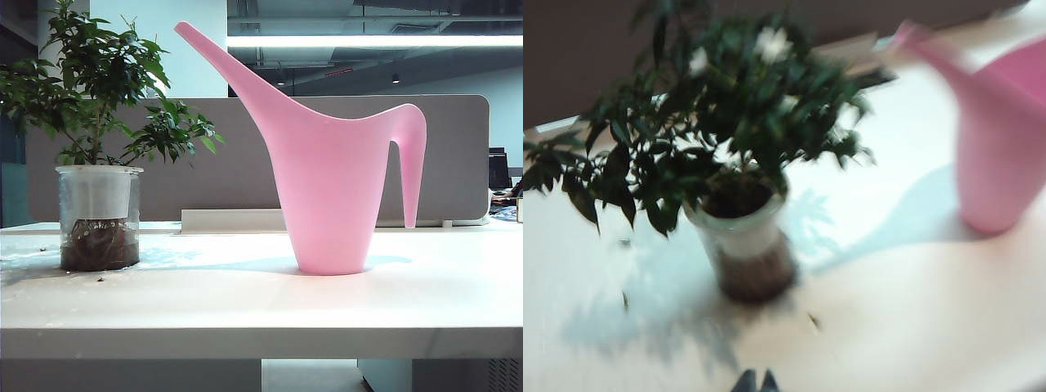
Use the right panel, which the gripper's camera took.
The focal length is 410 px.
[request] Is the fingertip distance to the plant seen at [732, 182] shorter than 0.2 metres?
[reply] No.
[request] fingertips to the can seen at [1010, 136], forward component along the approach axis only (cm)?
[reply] 31.6 centimetres in the pointing direction.
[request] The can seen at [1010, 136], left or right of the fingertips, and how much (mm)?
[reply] Should be 204 millimetres to the right.
